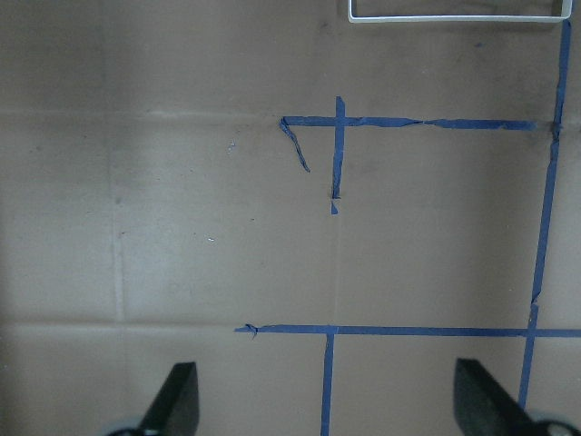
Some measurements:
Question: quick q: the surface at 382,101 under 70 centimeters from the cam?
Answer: Yes

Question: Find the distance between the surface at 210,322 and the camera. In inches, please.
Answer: 19.5 inches

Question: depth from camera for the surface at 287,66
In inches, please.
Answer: 17.6 inches

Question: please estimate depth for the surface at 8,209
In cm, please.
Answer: 47.1 centimeters

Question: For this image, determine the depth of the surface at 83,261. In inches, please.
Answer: 19.0 inches

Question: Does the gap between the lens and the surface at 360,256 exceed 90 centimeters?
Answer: No

